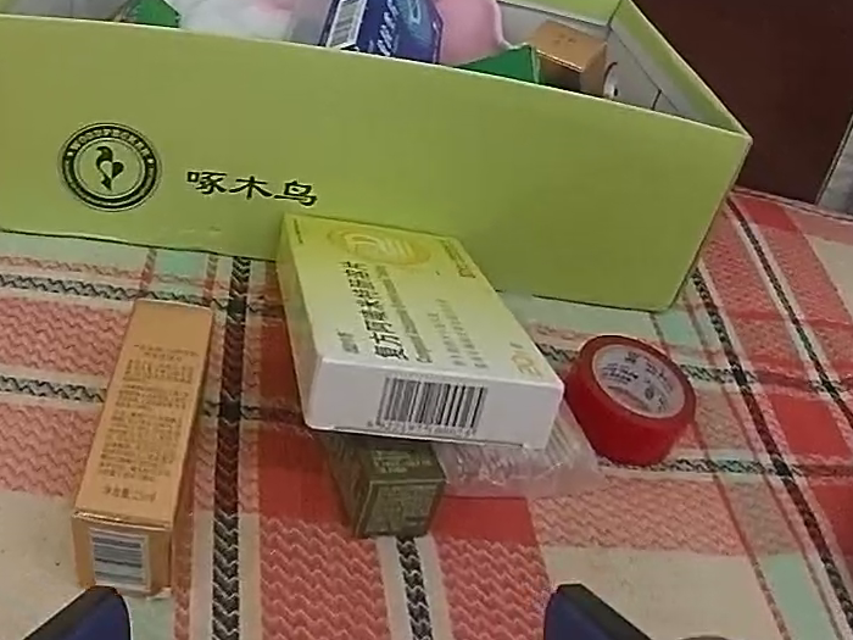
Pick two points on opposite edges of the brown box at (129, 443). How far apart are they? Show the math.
Physical size ≈ 2.4 cm
Edges: (94, 438), (189, 453)
Size in pixels = √((189 − 94)² + (453 − 438)²) = 96 px
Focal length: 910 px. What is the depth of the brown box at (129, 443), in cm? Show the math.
Depth = focal length × physical size / size in pixels = 910 × 2.4 / 96 = 22.8 cm
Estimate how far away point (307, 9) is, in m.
0.337
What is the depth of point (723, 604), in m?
0.257
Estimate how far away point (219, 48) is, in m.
0.276
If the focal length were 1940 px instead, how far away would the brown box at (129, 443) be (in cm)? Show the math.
Depth = focal length × physical size / size in pixels = 1940 × 2.4 / 96 = 48.5 cm
